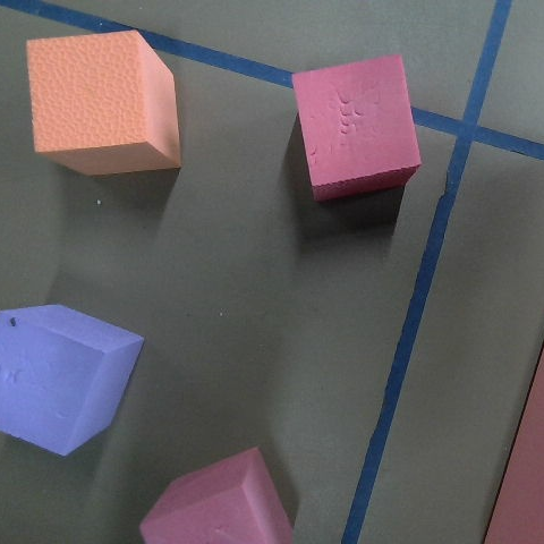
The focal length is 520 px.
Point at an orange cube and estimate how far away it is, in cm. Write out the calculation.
Location: (102, 87)
Endpoints: (32, 110), (174, 97)
Span in pixels = √((174 − 32)² + (110 − 97)²) = 143 px
Physical span ≈ 8.1 cm
Depth = focal length × physical span / span in pixels = 520 × 8.1 / 143 = 29.5 cm
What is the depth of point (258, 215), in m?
0.34
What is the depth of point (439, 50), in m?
0.34
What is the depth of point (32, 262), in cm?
33.5
